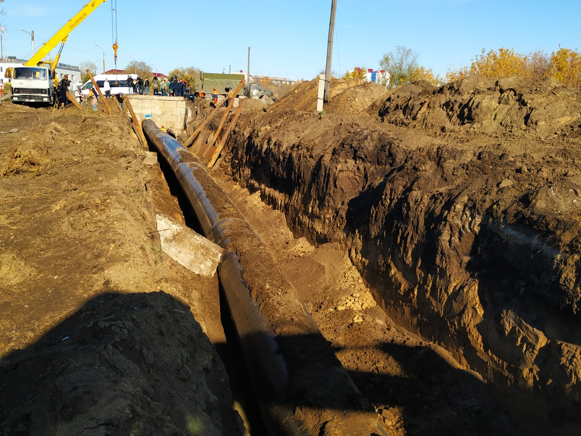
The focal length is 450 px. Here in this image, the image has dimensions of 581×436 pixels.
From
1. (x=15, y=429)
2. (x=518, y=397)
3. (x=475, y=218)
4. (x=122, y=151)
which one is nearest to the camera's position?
(x=15, y=429)

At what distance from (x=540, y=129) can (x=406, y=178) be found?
2.45 meters

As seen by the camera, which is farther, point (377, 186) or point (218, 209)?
point (218, 209)

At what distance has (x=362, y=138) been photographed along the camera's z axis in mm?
8832

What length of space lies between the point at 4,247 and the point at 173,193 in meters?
8.64

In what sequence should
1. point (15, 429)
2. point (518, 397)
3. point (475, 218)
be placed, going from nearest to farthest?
1. point (15, 429)
2. point (518, 397)
3. point (475, 218)

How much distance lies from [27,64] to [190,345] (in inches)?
1105

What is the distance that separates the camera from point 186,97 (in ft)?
98.2

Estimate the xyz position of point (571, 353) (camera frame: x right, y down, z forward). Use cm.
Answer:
(250, 121, 413)

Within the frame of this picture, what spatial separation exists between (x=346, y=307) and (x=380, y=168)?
261 centimetres

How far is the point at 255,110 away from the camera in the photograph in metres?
18.6

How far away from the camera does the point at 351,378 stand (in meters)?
5.20

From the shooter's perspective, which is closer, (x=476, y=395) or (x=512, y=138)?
(x=476, y=395)

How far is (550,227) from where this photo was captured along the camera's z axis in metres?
4.73

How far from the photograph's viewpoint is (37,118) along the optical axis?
18597 mm

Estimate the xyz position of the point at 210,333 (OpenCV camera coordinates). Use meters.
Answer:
(-1.17, 1.70, 6.52)

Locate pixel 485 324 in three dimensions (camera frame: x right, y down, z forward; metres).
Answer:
(2.14, 1.17, 5.03)

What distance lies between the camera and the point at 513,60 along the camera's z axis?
2953 centimetres

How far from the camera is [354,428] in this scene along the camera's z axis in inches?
155

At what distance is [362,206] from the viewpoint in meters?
7.88

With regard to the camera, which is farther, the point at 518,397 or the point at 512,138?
the point at 512,138

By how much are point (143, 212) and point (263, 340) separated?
403 centimetres

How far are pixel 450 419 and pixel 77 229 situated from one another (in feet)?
18.2
